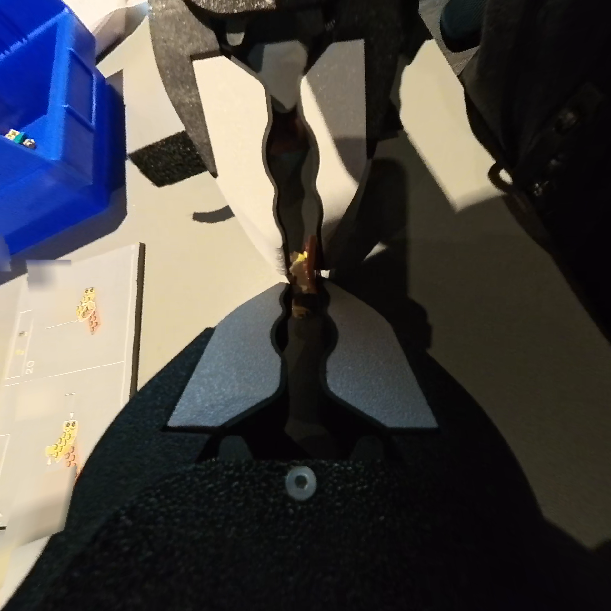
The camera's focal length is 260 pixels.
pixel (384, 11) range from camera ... 9.8 centimeters
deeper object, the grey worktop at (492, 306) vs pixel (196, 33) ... the grey worktop at (492, 306)
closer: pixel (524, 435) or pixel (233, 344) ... pixel (233, 344)
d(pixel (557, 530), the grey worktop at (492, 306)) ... 9.2 centimeters
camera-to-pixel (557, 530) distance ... 10.1 centimeters
